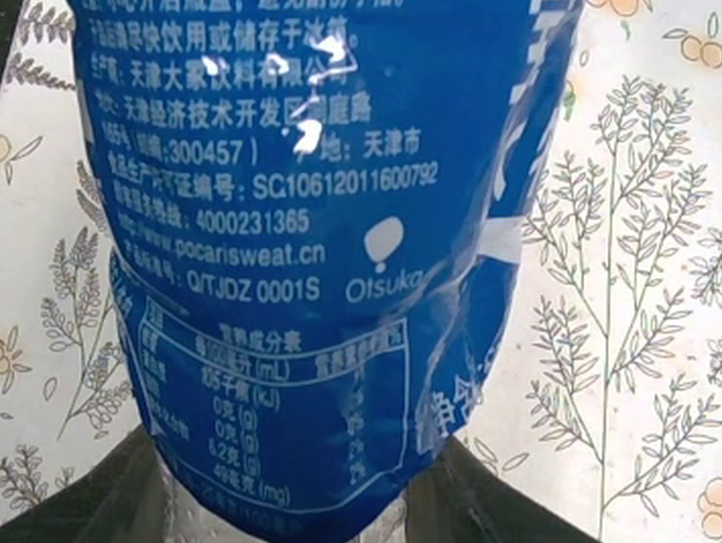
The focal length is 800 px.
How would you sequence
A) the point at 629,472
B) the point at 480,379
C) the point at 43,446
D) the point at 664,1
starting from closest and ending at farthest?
the point at 480,379 → the point at 43,446 → the point at 629,472 → the point at 664,1

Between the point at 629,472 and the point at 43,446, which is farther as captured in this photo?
the point at 629,472

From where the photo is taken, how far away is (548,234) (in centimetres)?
26.5

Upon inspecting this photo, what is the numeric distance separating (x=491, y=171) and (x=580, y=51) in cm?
22.4

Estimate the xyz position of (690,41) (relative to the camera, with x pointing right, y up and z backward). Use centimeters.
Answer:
(11.4, 8.0, -29.2)

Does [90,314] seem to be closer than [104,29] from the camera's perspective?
No

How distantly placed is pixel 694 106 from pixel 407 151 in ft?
0.814

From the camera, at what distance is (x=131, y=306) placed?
0.082 metres

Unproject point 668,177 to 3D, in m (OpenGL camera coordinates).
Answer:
(0.102, 0.031, -0.278)

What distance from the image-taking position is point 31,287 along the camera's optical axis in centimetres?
23.0

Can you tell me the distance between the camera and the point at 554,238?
0.265m

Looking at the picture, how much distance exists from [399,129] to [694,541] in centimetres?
22.8

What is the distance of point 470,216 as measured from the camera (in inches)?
3.03

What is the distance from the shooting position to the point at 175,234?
69mm

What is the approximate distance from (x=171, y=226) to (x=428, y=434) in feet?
0.120

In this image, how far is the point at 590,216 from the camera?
269mm

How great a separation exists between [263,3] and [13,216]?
0.650 ft

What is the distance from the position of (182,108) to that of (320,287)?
0.73 inches

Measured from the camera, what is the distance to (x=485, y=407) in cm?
24.7

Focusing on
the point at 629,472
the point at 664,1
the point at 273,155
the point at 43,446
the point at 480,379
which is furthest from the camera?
the point at 664,1

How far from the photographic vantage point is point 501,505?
9.8 cm

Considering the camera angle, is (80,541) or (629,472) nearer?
(80,541)

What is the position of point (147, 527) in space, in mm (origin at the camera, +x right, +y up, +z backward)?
(-30, -35, -107)
